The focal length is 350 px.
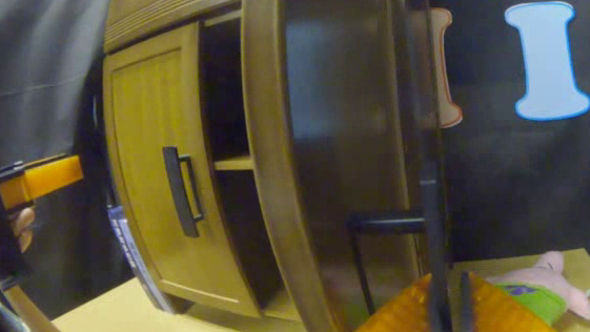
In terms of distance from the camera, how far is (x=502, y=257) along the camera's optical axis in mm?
661

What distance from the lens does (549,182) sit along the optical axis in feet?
1.869

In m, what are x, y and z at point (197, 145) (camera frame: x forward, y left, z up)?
(0.476, 0.145, 0.029)

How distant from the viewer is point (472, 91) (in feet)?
1.994

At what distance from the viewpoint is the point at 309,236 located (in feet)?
0.309

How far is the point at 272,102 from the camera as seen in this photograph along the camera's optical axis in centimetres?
8.7

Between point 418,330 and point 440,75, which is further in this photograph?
point 440,75

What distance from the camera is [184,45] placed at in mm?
453

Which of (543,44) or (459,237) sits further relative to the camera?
(459,237)

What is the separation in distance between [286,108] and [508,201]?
2.341ft

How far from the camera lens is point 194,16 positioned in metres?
0.439

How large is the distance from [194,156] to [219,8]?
229mm

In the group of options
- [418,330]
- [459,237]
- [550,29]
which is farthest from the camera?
[459,237]

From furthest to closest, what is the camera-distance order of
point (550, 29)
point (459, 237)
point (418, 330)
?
1. point (459, 237)
2. point (550, 29)
3. point (418, 330)

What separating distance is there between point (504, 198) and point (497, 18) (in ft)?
1.507

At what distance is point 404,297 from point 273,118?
8.8 centimetres

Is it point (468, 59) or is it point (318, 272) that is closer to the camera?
point (318, 272)

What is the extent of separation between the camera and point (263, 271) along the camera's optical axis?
0.560 metres

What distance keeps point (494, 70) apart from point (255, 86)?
0.670 metres

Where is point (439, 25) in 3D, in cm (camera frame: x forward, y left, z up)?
(61.1, -28.5, 34.3)

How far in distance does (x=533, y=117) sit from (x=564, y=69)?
0.461ft

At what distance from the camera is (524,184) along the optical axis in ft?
1.962

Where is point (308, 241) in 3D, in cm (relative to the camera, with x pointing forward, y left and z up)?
(9.4, -0.3, -2.4)
